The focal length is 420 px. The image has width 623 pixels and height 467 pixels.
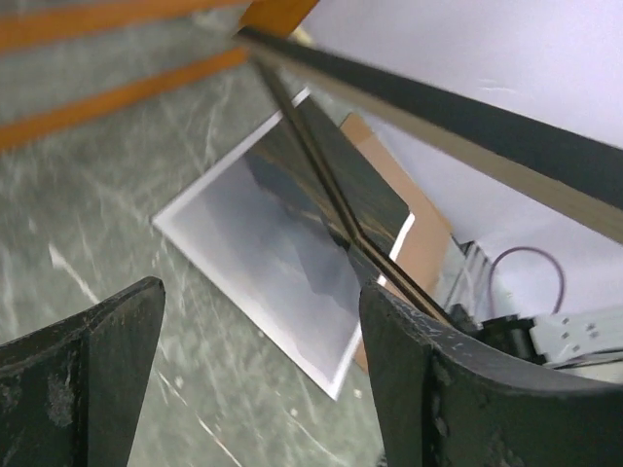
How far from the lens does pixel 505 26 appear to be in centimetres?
68.4

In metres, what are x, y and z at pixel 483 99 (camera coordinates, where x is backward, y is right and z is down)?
(-0.754, 0.296, -0.232)

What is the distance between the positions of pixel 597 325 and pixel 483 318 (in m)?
0.261

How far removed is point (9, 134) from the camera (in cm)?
36.2

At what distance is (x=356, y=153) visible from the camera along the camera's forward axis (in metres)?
0.742

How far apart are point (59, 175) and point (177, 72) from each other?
21.0 centimetres

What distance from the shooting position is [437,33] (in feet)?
2.407

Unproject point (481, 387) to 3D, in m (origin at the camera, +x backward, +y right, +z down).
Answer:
(-0.064, 0.025, 0.023)

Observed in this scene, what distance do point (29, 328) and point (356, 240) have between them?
0.417m

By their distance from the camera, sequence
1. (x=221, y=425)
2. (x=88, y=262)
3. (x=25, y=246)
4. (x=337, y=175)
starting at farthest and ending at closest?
(x=337, y=175) → (x=221, y=425) → (x=88, y=262) → (x=25, y=246)

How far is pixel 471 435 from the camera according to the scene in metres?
0.067

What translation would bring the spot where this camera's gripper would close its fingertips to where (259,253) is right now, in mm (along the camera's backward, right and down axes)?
(-370, -47, 6)

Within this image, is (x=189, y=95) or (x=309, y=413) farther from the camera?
(x=189, y=95)

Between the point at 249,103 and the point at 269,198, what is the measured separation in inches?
6.20

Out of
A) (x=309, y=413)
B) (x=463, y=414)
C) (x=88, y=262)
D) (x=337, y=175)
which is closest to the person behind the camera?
(x=463, y=414)

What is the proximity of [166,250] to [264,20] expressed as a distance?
0.405 metres

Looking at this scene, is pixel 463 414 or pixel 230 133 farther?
pixel 230 133

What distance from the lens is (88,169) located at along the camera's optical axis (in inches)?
16.34

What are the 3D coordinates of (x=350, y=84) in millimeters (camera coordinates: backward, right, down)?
(-235, 21, -83)

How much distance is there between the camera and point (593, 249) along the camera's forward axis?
2.641ft

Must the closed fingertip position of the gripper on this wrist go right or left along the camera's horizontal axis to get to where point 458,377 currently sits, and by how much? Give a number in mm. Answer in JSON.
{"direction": "right", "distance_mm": 43}

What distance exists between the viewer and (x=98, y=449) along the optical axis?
0.092 m

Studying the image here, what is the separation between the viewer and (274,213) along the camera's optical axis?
0.560 m

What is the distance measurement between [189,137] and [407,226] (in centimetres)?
41.5

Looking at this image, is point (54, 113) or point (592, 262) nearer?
point (54, 113)

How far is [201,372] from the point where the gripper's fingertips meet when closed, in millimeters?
309

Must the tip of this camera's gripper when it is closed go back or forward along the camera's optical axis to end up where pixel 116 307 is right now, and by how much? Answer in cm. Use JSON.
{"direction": "back", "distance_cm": 4.4}
